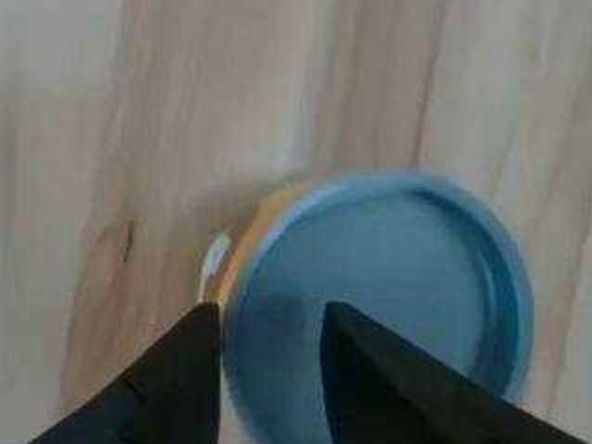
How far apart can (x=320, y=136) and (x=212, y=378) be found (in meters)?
0.08

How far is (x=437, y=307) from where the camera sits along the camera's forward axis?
0.12m

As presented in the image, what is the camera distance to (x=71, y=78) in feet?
0.40

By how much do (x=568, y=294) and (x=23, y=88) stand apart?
148 millimetres

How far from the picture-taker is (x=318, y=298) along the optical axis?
4.48 inches

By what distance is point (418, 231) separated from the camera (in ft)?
0.40

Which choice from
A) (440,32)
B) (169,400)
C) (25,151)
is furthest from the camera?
(440,32)

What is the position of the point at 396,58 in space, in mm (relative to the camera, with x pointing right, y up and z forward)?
(24, 39, 149)

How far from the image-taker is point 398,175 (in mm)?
115

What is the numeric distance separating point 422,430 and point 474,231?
62 mm

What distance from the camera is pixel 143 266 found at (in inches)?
5.06

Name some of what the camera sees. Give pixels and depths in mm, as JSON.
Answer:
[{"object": "can", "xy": [394, 262], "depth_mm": 119}]

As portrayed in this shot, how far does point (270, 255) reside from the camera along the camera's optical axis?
0.364ft

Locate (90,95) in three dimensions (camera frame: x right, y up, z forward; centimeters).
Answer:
(-4.4, 2.7, 12.2)

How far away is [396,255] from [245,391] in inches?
1.54

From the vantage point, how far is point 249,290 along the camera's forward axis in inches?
4.27

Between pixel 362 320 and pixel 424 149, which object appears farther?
pixel 424 149

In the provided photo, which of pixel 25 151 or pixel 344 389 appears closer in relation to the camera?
pixel 344 389
